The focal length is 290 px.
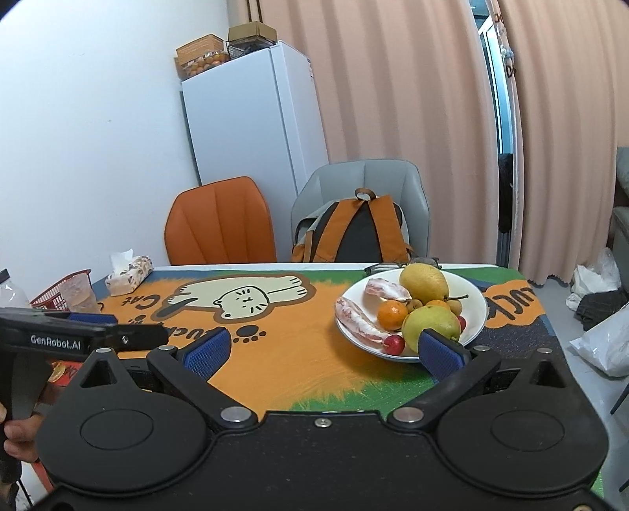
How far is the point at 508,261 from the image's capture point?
1.520 meters

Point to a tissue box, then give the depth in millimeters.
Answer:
(130, 275), 645 millimeters

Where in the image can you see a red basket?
(54, 290)

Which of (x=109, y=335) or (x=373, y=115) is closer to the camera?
(x=109, y=335)

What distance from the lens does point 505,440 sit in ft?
0.136

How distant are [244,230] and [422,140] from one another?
3.302 feet

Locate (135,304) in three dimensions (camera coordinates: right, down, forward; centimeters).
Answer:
(-44.1, 10.7, 58.3)

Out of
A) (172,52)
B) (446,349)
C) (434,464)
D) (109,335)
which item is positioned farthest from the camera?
(172,52)

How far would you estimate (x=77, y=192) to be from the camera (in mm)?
708

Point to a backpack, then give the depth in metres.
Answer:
(354, 232), 0.837 metres

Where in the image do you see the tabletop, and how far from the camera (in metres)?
(298, 365), 0.361 metres

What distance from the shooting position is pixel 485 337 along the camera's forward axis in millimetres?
340

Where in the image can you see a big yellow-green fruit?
(430, 326)

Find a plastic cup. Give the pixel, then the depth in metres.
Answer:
(79, 293), 0.437 metres

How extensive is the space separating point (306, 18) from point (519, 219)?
1.649m

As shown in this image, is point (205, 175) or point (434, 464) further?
point (205, 175)

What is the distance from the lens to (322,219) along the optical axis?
2.991 feet

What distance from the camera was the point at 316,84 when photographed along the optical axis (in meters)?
1.395

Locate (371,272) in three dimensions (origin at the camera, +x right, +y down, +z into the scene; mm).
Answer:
(89, 25, 543)

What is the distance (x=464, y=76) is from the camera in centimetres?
117.3

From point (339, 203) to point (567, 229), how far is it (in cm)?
145.8

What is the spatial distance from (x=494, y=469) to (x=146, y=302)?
708 mm

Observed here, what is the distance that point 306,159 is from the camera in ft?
3.895
